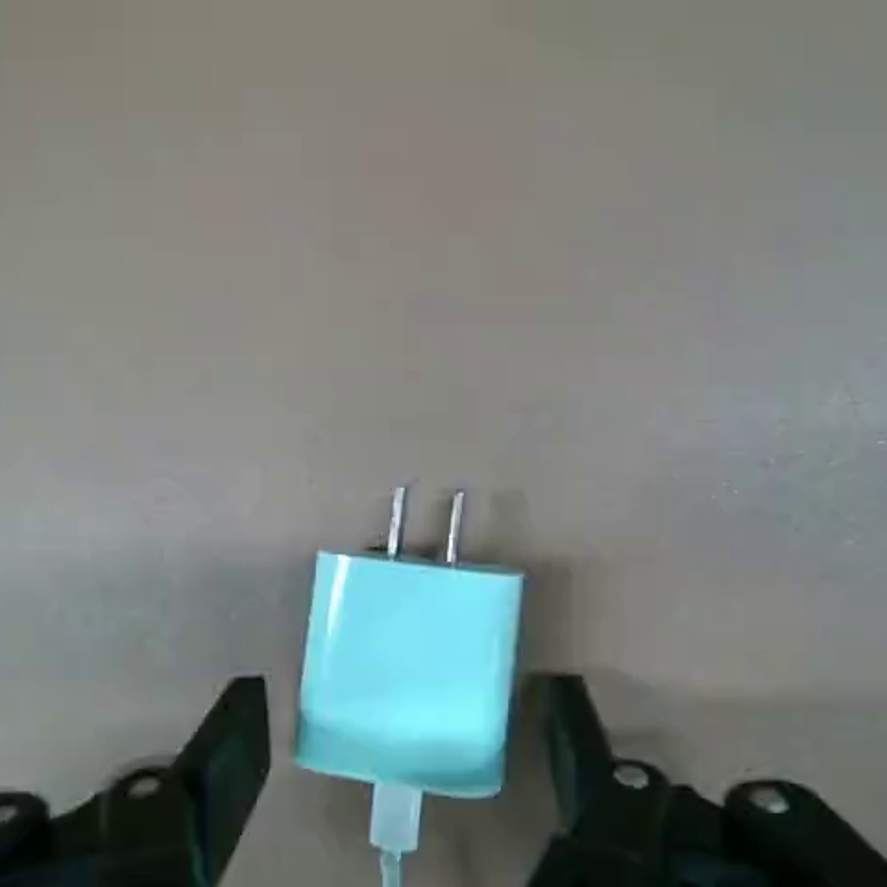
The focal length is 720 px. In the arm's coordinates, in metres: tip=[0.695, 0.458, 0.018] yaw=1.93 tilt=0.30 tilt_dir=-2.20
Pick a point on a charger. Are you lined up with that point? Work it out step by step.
Charger: at (409, 677)
Going straight down, the gripper lands at: (412, 697)
Error right in the picture ≈ 0.004 m
Error up in the picture ≈ 0.008 m
Picture right, in the arm's axes = (cos(yaw), sin(yaw)) = (cos(1.93), sin(1.93)) = (-0.352, 0.936)
Picture up, in the arm's axes = (-sin(yaw), cos(yaw)) = (-0.936, -0.352)
Move = error right * picture right + error up * picture up = 0.004 * (-0.352, 0.936) + 0.008 * (-0.936, -0.352) = (-0.009, 0.001) m
Goal = tip + move = (0.695, 0.458) + (-0.009, 0.001) = (0.686, 0.459) m
Distance to move = sqrt((-0.009)^2 + 0.001^2) = 0.009 m
Lined up (within 0.02 m)? 0.009 < 0.02, so yes
